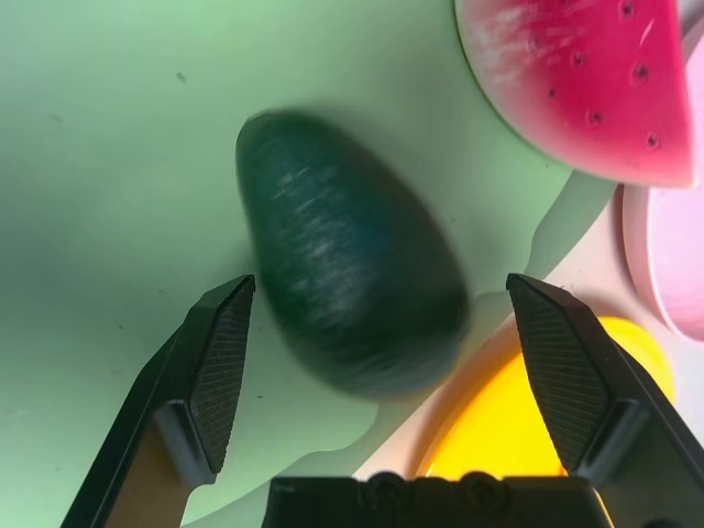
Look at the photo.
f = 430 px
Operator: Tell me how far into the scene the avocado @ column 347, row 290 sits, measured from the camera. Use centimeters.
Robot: 11.0
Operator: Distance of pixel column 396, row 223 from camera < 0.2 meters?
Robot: Yep
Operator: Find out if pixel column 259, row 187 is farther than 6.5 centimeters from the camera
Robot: Yep
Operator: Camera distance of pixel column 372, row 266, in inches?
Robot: 4.3
